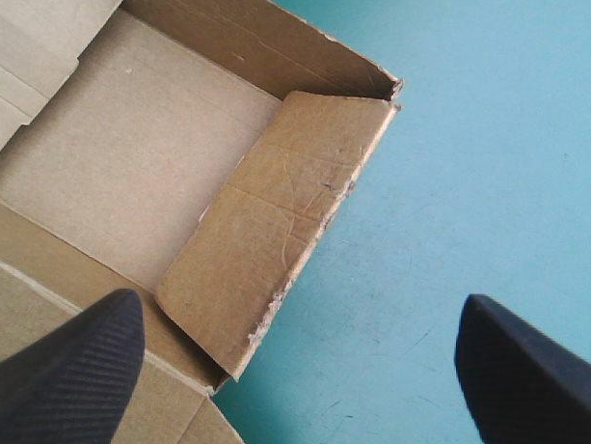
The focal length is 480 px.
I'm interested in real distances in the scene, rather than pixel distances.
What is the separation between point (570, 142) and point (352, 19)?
0.20 meters

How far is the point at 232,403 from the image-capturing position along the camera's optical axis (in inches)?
13.57

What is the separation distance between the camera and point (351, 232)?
0.37 m

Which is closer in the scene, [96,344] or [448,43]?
[96,344]

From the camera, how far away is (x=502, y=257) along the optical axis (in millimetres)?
372

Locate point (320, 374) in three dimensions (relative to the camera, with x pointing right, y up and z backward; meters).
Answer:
(0.018, -0.110, -0.352)

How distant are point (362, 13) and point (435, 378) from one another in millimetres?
291

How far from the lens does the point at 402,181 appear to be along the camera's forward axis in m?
0.37

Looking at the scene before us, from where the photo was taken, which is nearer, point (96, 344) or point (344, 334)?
point (96, 344)

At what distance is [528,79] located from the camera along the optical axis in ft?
1.28

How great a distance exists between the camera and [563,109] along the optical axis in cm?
39.0

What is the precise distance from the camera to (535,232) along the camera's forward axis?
37.6 cm

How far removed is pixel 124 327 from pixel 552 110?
39.2cm

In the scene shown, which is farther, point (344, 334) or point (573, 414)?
point (344, 334)

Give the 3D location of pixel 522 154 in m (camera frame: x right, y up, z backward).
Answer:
(0.182, 0.054, -0.383)

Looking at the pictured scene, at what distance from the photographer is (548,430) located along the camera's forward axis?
85mm

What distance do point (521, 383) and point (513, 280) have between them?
0.30m

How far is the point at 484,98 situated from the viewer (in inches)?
15.21

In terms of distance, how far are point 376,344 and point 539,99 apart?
0.24 meters

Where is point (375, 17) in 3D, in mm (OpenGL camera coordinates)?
(66, 168, -386)
